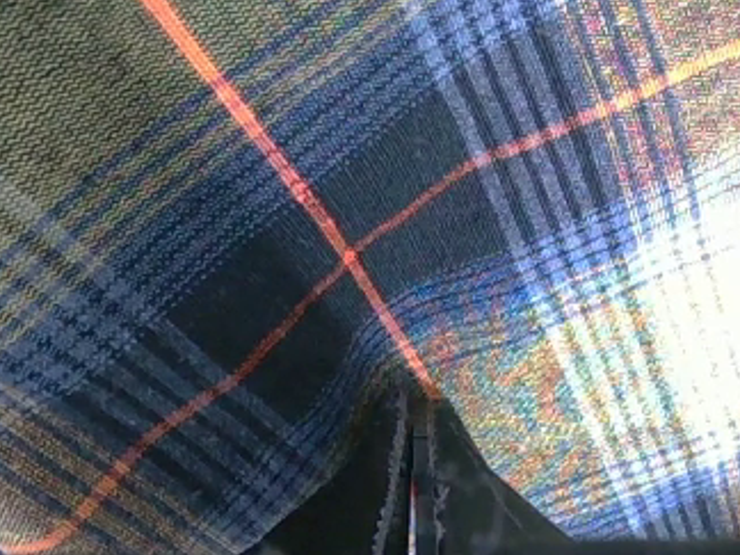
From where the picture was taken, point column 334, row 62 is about 12 cm away.
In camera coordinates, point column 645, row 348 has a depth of 14 cm.
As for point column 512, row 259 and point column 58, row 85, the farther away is point column 512, row 259.
